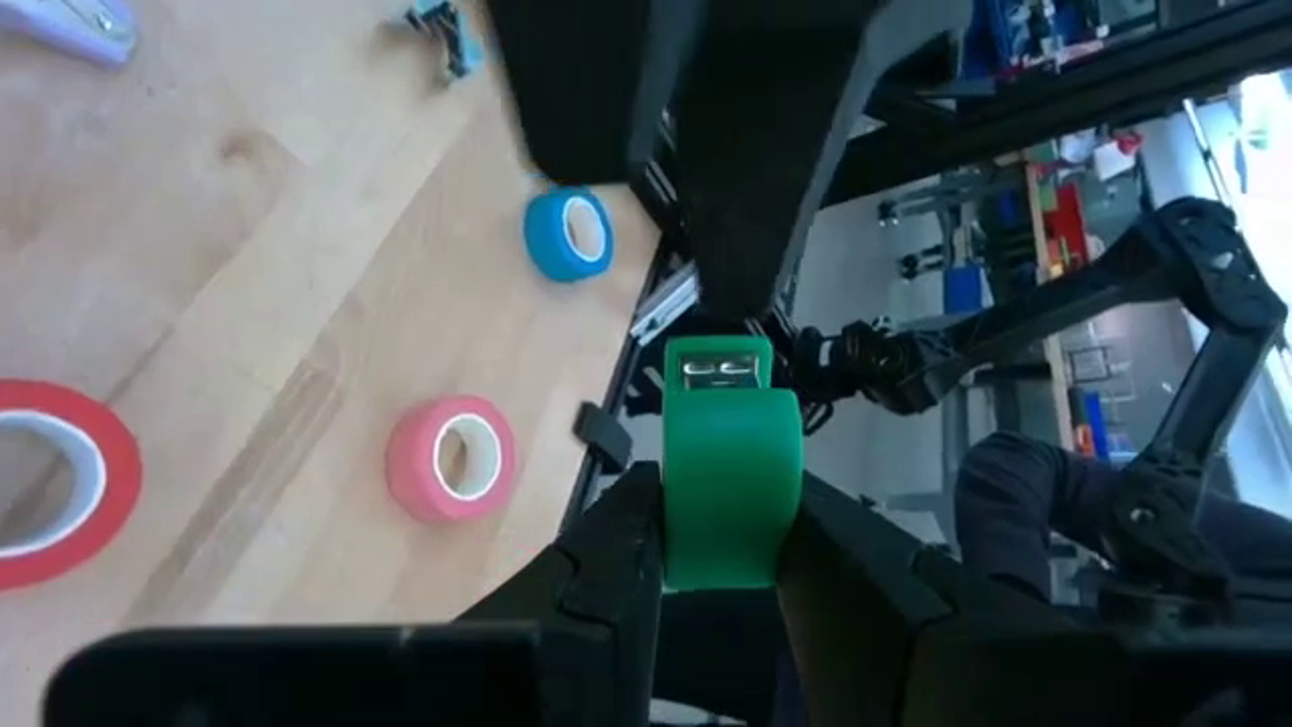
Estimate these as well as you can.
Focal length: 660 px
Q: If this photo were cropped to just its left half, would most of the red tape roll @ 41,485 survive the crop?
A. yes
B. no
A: A
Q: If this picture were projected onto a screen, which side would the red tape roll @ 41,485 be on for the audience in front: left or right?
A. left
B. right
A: A
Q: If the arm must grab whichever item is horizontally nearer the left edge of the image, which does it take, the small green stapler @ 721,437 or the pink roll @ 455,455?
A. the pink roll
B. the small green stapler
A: A
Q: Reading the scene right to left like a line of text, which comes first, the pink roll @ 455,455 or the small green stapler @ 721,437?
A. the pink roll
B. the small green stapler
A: B
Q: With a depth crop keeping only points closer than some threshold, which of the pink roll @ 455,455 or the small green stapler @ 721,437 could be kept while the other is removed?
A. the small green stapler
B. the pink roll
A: A
